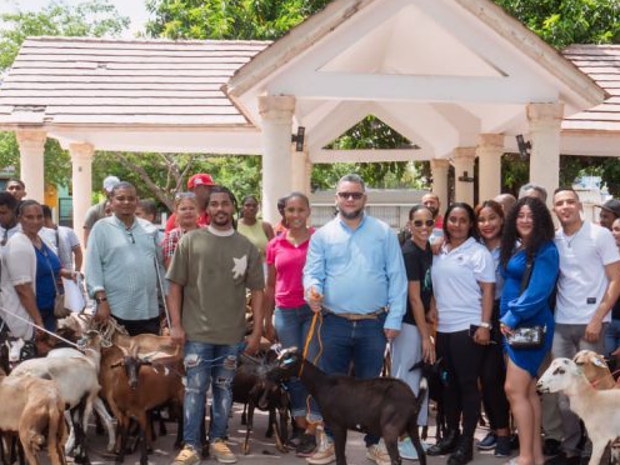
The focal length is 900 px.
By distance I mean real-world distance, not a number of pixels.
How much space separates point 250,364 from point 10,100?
31.3ft

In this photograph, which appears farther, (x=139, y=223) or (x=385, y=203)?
(x=385, y=203)

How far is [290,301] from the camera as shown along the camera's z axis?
7.51 meters

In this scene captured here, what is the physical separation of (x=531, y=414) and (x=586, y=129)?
852 centimetres

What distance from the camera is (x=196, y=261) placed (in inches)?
279

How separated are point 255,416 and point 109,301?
6.77 ft

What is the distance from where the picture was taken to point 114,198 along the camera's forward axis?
779 cm

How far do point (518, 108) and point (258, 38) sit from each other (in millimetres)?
10771

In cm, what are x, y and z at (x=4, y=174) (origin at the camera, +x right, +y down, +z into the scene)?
(-1409, -267, 4230)

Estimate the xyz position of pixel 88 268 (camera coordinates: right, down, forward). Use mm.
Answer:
(-1894, 306, 7775)

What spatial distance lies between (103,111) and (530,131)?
7.11 metres

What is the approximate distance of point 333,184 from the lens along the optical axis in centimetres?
4316

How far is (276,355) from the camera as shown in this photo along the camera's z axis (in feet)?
22.5

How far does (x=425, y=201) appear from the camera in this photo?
8.72 meters

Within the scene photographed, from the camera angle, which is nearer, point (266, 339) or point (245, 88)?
point (266, 339)

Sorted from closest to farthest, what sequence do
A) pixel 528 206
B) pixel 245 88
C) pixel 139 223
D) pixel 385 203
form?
pixel 528 206, pixel 139 223, pixel 245 88, pixel 385 203

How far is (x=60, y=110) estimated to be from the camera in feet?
48.4

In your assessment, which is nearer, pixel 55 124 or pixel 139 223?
pixel 139 223

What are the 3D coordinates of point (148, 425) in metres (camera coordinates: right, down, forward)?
(-1.36, 1.62, 7.57)

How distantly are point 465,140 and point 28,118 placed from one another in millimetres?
7747

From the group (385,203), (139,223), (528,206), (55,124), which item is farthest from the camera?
(385,203)

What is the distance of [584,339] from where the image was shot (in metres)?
6.81

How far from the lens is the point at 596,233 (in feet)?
22.3
